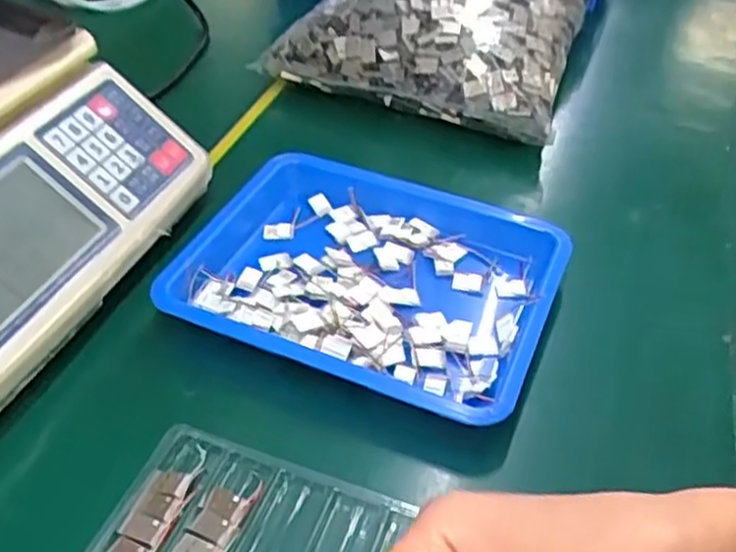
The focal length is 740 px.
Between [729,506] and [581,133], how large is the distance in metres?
0.427

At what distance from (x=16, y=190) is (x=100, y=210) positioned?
0.047 m

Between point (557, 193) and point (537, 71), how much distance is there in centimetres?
9.9

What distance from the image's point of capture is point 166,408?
40.2 cm

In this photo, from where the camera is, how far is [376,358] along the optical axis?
41.1 centimetres

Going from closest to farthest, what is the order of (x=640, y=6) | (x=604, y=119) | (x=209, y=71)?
(x=604, y=119) < (x=209, y=71) < (x=640, y=6)

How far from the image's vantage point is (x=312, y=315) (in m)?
0.427

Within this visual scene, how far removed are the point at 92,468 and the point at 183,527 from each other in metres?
0.071

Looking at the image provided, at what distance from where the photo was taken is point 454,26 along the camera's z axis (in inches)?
22.81

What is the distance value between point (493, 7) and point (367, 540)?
43.4 cm

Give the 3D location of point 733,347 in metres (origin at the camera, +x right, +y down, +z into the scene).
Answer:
(0.222, 0.043, 0.450)

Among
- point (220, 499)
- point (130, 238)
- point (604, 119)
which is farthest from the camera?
point (604, 119)

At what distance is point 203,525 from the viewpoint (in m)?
0.342

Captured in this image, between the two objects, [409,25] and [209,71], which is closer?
[409,25]

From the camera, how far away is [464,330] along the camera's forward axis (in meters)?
0.431

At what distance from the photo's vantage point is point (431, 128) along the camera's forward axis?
0.613 m

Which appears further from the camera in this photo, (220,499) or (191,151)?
(191,151)

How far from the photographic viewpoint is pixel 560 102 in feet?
2.249

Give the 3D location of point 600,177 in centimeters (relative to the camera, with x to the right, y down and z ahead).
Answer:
(17.9, -7.6, 56.9)

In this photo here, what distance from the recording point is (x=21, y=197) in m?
0.423

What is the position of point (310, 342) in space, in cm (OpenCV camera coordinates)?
(-3.3, 3.7, 41.7)

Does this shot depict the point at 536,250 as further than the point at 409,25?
No

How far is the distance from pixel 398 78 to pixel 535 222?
186 millimetres
